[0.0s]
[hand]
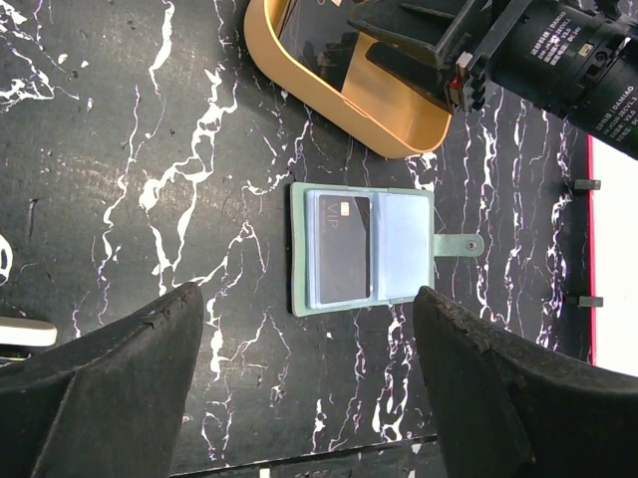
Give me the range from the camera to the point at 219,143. 0.305 m.
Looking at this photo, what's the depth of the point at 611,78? 0.243 m.
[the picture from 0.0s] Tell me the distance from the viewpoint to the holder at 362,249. 0.364 m.
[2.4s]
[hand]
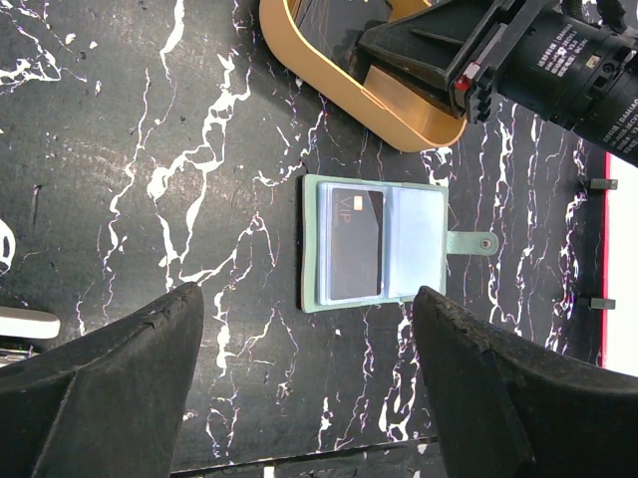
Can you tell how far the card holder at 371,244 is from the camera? 0.350 m.
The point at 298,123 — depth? 0.324 m.
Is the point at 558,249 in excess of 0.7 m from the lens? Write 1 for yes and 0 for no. 0
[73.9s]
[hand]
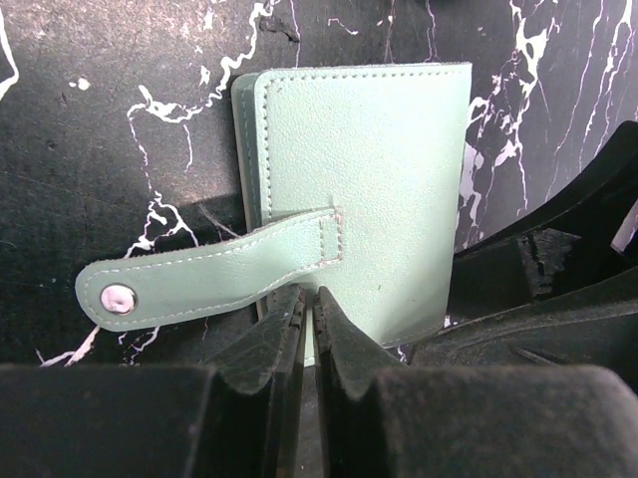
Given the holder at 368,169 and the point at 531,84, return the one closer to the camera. The holder at 368,169.
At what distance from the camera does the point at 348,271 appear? 0.151 m.
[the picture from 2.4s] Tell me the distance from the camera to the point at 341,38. 0.315 m.
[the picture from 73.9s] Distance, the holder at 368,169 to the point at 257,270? 0.048 m.
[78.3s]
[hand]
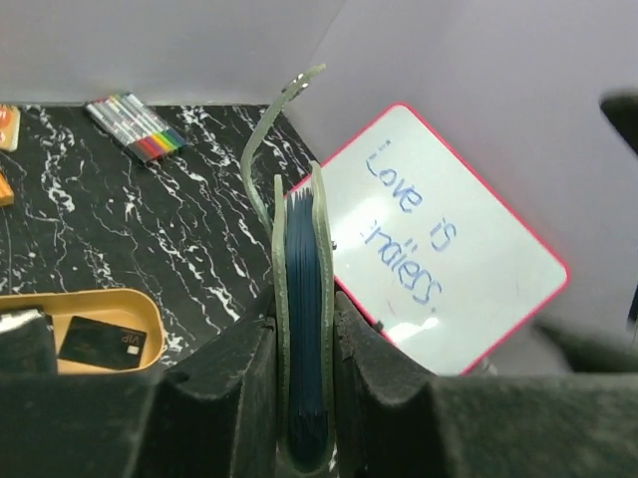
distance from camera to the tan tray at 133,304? 0.516 m.
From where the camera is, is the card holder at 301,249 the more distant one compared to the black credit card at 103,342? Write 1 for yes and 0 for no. 0
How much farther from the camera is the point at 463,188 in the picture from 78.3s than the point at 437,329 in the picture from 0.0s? 0.611 m.
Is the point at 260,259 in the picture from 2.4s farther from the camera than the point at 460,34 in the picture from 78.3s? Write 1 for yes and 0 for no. 0
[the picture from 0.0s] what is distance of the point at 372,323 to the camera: 0.384 m.
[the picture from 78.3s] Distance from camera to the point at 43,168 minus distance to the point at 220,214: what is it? -0.129 m.
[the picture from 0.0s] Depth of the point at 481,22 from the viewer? 0.269 m.
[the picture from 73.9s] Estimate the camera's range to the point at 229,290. 0.128 m.
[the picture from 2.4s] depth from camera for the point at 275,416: 0.318 m.
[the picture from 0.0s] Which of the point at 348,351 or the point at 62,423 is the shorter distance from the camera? The point at 62,423.
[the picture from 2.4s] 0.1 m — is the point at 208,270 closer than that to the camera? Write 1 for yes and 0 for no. 0
